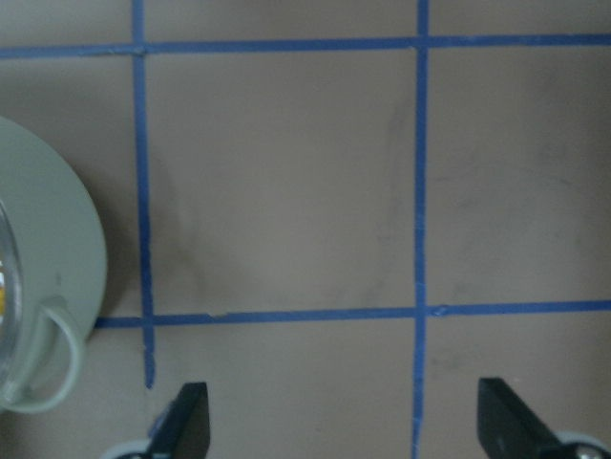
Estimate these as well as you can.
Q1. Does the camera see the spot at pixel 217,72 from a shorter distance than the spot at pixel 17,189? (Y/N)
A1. N

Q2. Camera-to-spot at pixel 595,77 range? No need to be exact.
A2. 38 centimeters

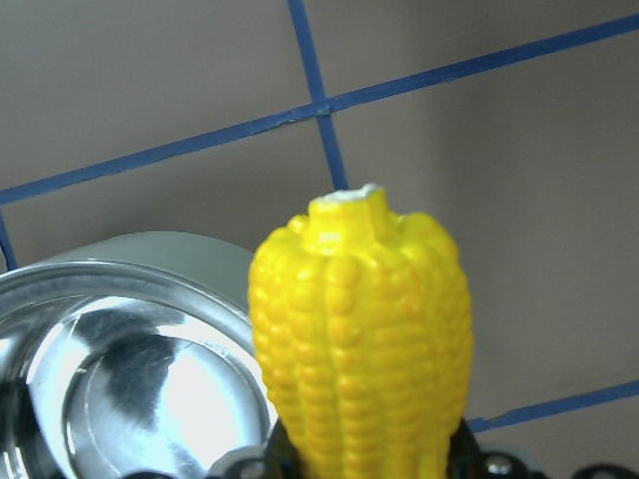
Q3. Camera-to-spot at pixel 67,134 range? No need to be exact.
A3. 37 centimeters

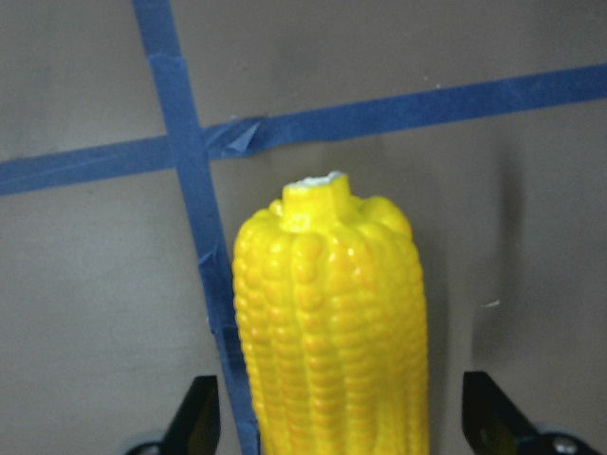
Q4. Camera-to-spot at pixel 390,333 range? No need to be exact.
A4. 11 centimeters

